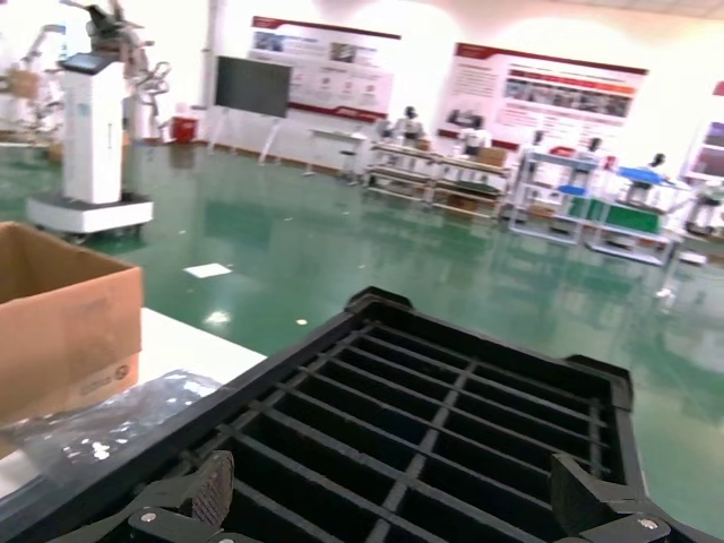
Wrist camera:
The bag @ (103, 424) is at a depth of 44 cm.
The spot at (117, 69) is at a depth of 268 cm.
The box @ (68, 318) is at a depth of 46 cm.
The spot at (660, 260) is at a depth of 510 cm.
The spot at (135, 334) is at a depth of 55 cm.
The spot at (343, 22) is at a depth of 610 cm.
